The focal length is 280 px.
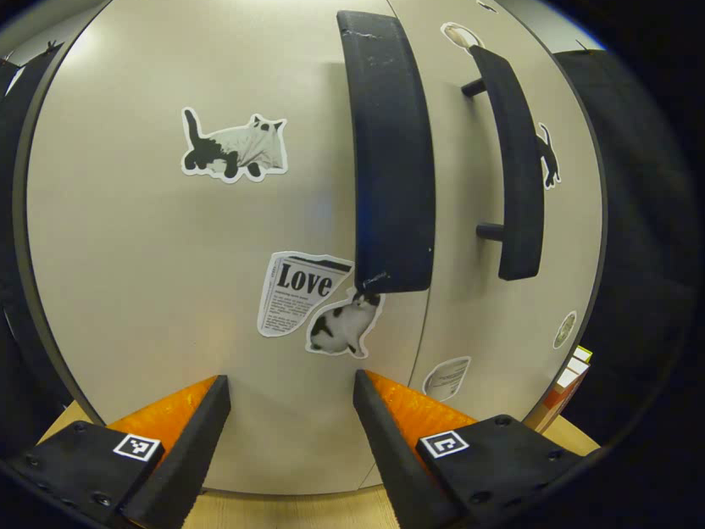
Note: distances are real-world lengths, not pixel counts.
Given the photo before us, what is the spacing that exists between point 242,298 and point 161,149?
10.1 centimetres

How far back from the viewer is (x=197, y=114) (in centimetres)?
10.1

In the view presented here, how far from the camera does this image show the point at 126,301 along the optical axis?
0.370ft

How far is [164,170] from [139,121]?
0.040m

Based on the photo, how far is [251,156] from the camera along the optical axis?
0.378 feet

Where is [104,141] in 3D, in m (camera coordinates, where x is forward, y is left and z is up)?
(0.086, 0.131, 0.078)

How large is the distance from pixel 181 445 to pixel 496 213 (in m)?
0.220

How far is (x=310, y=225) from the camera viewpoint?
133 mm

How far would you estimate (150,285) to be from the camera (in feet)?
0.379

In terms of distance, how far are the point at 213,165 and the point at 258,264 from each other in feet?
0.201

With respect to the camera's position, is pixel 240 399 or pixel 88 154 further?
pixel 240 399

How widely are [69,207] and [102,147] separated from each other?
46 millimetres

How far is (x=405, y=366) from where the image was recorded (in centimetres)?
17.7

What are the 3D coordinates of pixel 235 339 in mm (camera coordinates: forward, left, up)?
(137, 64, -49)

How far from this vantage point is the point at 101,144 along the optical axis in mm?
86

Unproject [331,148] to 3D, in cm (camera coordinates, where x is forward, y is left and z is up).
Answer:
(12.6, 0.8, 6.6)

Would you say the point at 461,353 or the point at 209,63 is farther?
the point at 461,353

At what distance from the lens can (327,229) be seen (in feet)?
0.446

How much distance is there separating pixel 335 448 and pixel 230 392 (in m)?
0.122

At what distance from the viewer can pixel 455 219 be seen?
157mm
